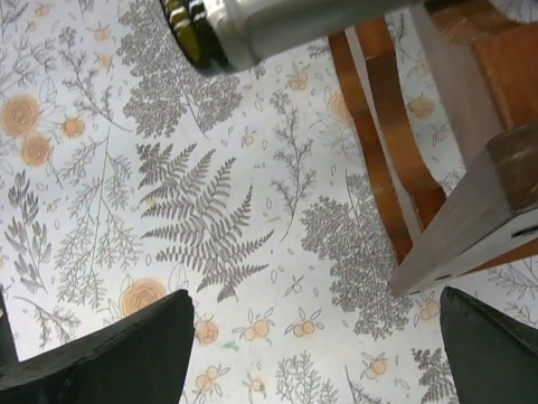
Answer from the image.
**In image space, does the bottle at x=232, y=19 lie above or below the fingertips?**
Above.

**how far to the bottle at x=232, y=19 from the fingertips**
0.089m.

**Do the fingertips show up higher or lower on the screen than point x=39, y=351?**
Higher.

